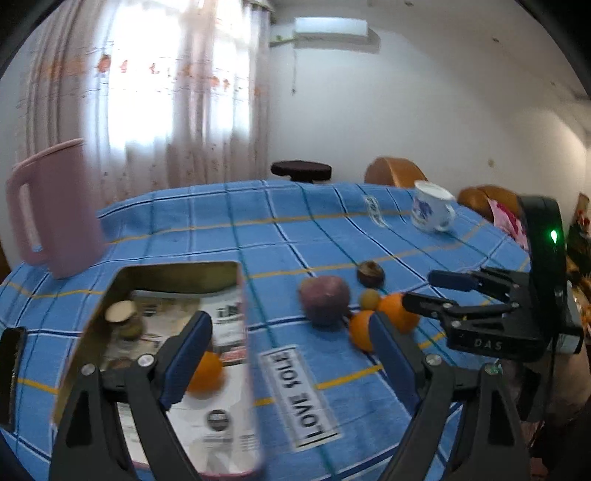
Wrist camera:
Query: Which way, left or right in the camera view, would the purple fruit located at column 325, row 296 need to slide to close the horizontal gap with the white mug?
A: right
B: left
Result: A
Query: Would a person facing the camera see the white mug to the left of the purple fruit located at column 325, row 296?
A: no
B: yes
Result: B
